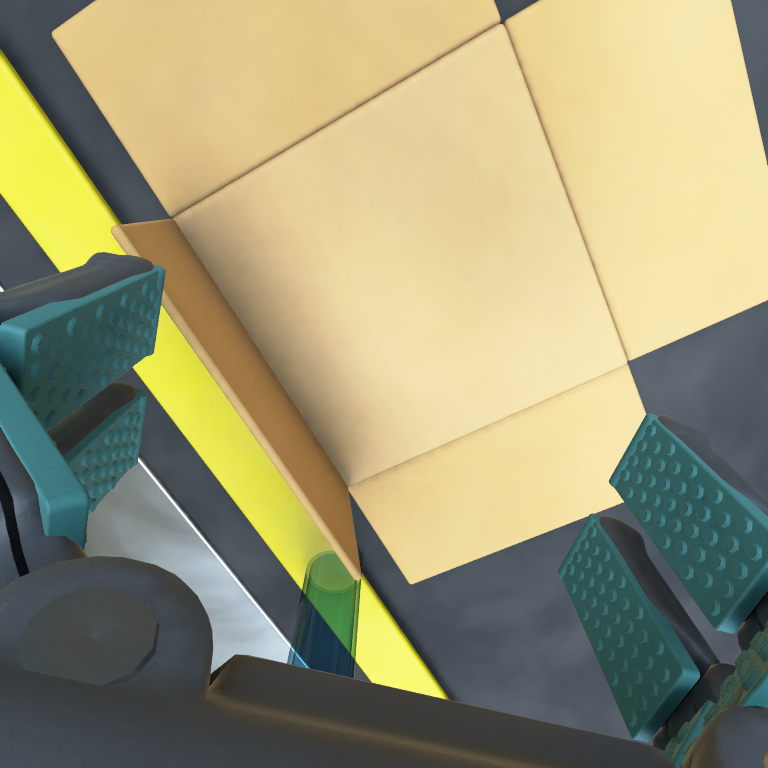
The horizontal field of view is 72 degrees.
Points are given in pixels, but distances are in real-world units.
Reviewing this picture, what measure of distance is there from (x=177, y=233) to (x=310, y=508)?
10.5 centimetres

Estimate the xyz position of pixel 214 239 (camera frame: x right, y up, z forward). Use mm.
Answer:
(-62, 53, 194)

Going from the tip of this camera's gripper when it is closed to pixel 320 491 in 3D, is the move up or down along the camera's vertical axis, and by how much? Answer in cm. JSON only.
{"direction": "down", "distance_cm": 2.5}

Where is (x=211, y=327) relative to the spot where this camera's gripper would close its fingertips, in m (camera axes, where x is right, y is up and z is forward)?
(-0.054, 0.030, 0.036)

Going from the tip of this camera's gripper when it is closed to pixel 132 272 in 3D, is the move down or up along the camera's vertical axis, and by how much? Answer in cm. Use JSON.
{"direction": "up", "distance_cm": 3.4}

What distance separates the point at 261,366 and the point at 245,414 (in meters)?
0.048

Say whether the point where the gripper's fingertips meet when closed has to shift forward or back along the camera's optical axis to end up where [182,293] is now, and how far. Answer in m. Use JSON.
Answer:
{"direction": "forward", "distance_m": 0.026}

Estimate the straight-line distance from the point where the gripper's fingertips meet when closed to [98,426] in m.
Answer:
0.062

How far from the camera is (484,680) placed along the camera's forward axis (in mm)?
291

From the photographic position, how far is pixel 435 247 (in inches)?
7.64

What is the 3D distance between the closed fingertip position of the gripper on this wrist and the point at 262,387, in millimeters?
72

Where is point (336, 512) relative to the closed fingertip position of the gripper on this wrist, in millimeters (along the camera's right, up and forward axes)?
(-17, -33, 63)

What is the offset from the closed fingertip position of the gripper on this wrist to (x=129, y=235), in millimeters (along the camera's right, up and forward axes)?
(-66, 51, 9)

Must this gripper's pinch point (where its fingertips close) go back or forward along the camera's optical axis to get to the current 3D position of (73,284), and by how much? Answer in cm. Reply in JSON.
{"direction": "back", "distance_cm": 4.1}

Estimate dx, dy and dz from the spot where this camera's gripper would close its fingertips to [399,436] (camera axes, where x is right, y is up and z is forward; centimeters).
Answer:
(0.6, -0.9, 9.7)

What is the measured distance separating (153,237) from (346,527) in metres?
0.116

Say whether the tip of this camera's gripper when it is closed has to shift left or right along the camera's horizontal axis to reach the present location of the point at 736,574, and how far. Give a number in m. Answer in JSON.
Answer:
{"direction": "right", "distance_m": 0.059}

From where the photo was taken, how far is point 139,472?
0.240m

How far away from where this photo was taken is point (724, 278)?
0.199m

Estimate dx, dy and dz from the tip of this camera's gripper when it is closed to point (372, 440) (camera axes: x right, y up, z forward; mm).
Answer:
(-5, -11, 98)
